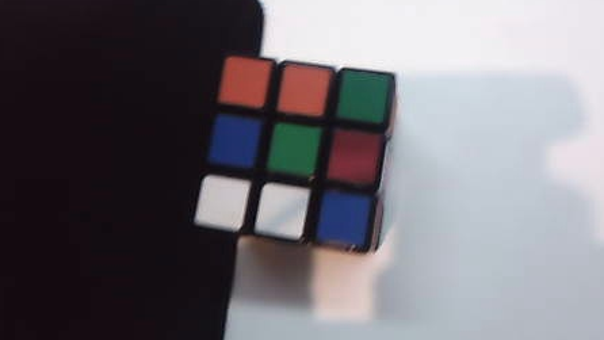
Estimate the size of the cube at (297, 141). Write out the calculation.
True size ~ 5.7 cm
Edge pixels: (285, 241), (307, 63)
Size in the image = sqrt((307 - 285)**2 + (241 - 63)**2) = 179 px
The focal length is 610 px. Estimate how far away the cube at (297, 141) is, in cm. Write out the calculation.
Distance from the camera = focal length * true size / size in the image = 610 * 5.7 / 179 = 19.4 cm
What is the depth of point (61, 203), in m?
0.252
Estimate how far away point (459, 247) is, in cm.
24.2
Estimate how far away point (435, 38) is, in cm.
25.2
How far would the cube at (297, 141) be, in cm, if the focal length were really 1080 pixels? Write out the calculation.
Distance from the camera = focal length * true size / size in the image = 1080 * 5.7 / 179 = 34.4 cm
